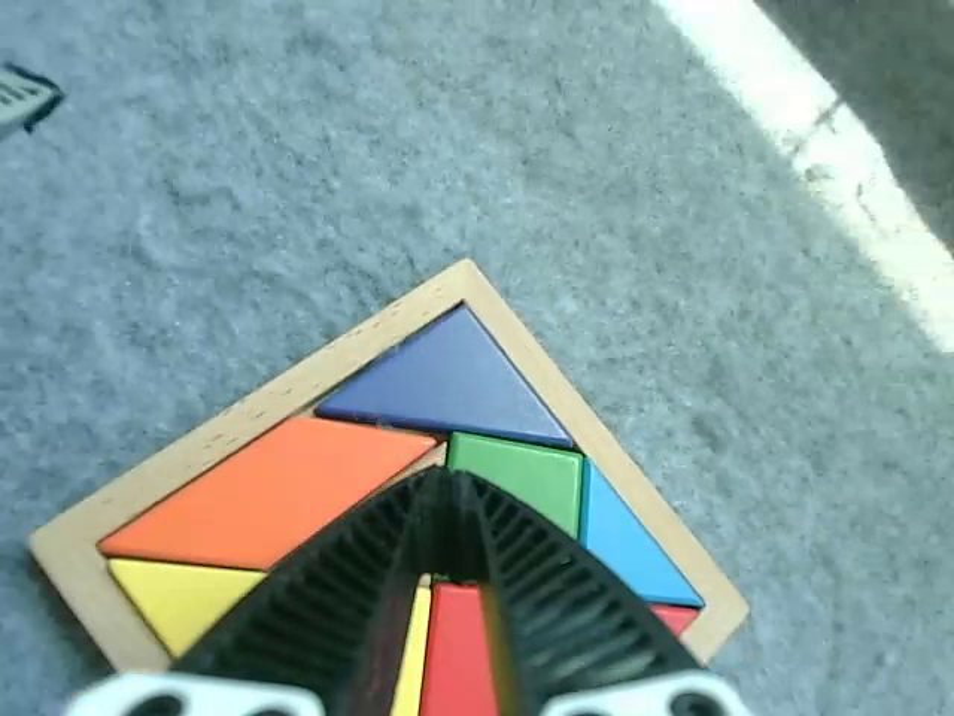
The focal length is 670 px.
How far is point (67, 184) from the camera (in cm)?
16.8
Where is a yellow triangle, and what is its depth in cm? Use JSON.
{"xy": [178, 598], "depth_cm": 13.9}
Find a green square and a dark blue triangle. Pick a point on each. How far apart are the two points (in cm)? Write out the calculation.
Green square: at (513, 473), depth ≈ 16.6 cm
Dark blue triangle: at (446, 382), depth ≈ 17.0 cm
Difference in the image plane ≈ 2.8 cm
Depth difference = 17.0 − 16.6 = 0.4 cm
Distance = √(difference in the image plane² + depth difference²) = √(2.8² + 0.4²) = 2.8 cm
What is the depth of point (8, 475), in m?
0.146
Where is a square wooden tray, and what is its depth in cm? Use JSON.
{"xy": [492, 306], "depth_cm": 18.0}
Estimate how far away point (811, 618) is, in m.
0.187
